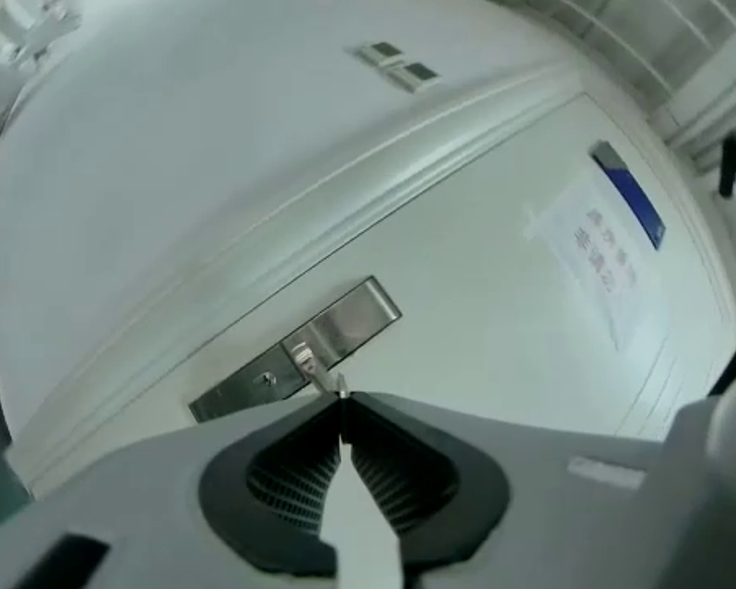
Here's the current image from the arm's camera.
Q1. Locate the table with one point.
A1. I don't see the table anywhere in the frame.

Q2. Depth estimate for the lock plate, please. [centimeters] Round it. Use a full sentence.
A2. The lock plate lies at roughly 32 centimeters from the camera.

